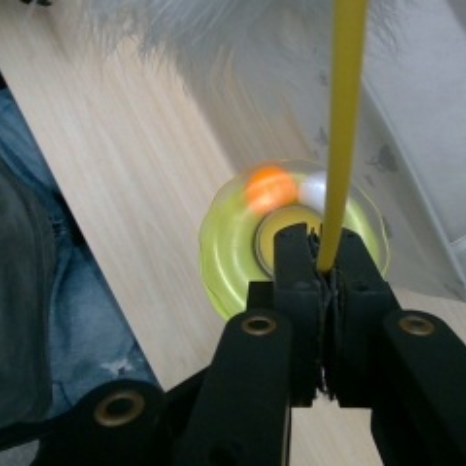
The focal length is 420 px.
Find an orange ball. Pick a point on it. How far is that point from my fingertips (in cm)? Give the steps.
Where the fingertips would meet: pixel (310, 265), depth ≈ 11.2 cm
Orange ball: pixel (270, 185), depth ≈ 16.9 cm
Ahead = object depth - fingertip depth = 16.9 - 11.2 = 5.7 cm
Right of the fingertips ≈ -1.1 cm
Down from the fingertips ≈ -2.8 cm
Straight-line distance = sqrt(ahead^2 + right^2 + down^2) = sqrt(5.7^2 + (-1.1)^2 + (-2.8)^2) = 6.4 cm
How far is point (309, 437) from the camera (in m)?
0.44
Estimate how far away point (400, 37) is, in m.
0.45
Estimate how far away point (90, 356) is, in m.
0.46
